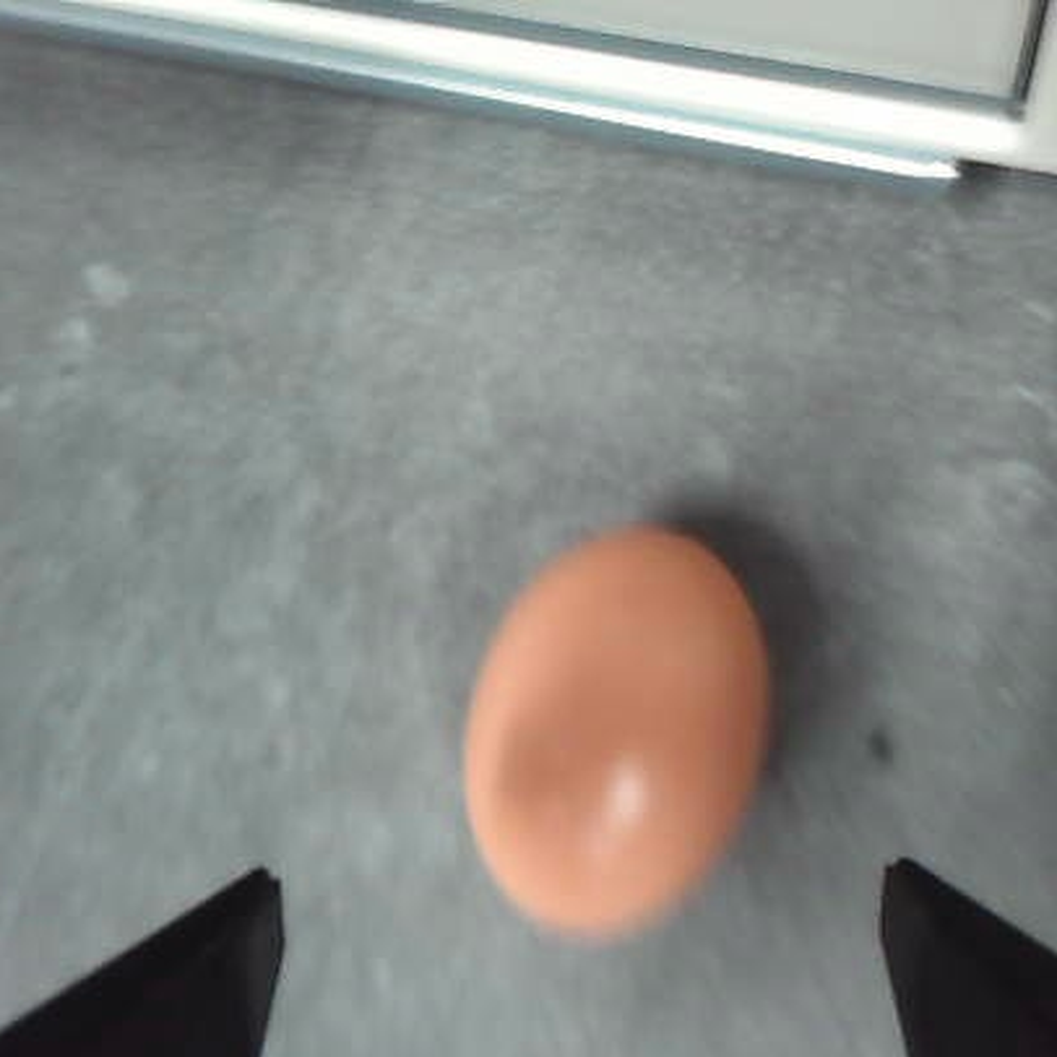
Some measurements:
The egg — depth? Answer in inches. Just the number.

6

Verify: width of the egg > 3 inches? Write 1 for yes and 0 for no.

0

